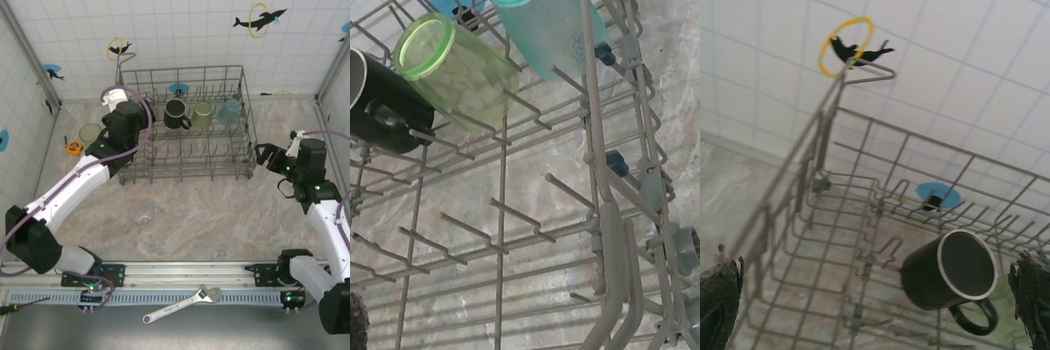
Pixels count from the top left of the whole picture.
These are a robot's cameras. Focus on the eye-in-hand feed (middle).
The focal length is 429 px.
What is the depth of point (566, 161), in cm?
39.6
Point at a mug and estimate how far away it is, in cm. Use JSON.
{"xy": [362, 96], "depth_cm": 38.6}
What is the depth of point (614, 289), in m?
0.152
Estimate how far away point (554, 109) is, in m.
0.415
